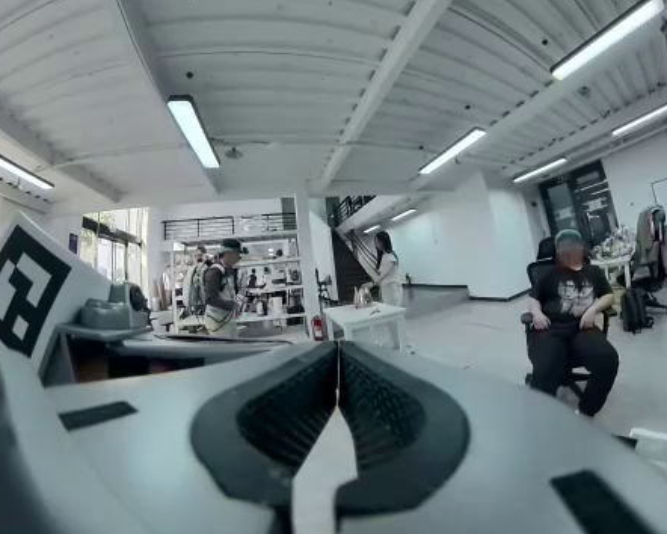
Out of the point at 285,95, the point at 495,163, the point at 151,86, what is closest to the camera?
the point at 151,86

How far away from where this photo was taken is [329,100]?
1.93 meters

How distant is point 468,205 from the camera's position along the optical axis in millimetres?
4485

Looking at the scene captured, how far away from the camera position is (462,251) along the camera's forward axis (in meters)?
4.89

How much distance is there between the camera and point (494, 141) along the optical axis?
8.362ft

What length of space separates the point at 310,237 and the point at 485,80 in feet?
10.99

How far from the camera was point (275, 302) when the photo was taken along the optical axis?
335.6cm

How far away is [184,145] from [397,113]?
256.6 cm

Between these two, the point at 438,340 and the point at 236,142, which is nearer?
the point at 236,142

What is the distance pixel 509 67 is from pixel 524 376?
2.94m

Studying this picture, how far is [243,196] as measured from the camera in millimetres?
3676

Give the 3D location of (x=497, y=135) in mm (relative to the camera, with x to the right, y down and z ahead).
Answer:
(2288, -1775, 2399)

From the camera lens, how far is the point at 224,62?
128.4cm

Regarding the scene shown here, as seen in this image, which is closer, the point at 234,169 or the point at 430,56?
the point at 430,56

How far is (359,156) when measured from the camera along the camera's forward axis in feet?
10.70

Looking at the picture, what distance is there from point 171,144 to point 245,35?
174.6 centimetres

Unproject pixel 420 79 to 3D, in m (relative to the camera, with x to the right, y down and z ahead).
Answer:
(0.838, -1.794, 1.666)

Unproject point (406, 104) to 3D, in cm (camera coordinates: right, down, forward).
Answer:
(81.1, -178.2, 206.5)

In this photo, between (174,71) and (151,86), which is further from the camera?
(174,71)

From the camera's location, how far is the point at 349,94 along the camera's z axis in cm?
186.0

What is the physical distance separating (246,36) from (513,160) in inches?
203.45

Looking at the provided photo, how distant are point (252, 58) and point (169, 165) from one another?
215.5 cm

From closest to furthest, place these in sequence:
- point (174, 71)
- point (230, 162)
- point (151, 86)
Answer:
point (151, 86)
point (174, 71)
point (230, 162)
